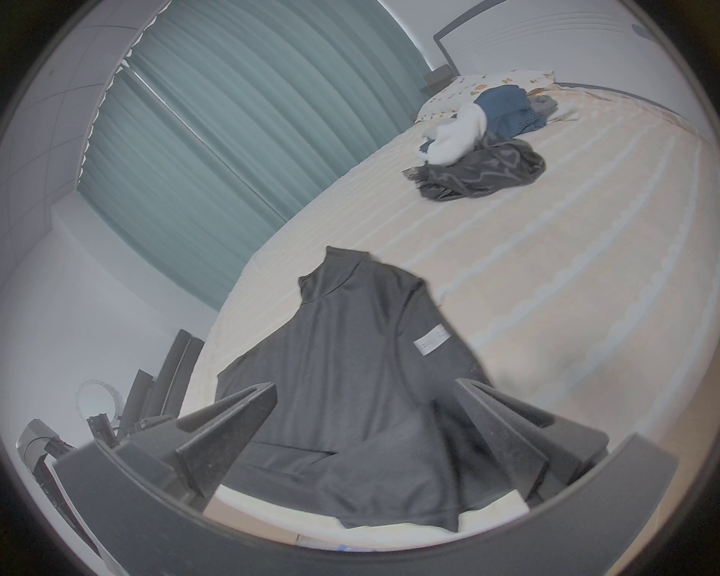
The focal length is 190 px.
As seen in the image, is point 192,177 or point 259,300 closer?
point 259,300

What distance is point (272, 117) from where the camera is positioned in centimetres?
107.2

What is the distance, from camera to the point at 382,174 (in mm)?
654

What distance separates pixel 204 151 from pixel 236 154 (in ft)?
0.996

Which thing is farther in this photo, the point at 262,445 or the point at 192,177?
the point at 192,177

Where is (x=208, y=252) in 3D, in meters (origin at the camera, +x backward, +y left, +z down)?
(-1.712, 1.581, -0.375)

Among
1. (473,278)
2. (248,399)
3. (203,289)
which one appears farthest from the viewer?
(203,289)

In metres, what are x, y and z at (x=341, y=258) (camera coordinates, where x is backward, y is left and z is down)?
(-0.411, 0.038, -0.064)

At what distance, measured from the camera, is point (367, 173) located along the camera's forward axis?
0.808m

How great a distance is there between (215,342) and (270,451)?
0.705 m

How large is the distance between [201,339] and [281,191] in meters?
2.029

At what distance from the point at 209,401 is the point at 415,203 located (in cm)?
77.9

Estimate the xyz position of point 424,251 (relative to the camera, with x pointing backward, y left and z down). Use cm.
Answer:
(-28.7, -10.0, -5.6)

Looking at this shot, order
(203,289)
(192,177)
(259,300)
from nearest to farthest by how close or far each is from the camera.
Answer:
(259,300) → (192,177) → (203,289)

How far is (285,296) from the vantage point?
0.506 metres

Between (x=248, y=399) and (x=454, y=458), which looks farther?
(x=454, y=458)

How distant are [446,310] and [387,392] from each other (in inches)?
4.38

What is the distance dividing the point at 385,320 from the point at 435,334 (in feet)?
0.231

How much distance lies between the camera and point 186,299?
1.957 m

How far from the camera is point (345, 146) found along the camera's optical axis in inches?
50.99

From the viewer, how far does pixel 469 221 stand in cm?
26.5

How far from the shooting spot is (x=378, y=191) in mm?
558

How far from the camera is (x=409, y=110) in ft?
3.799
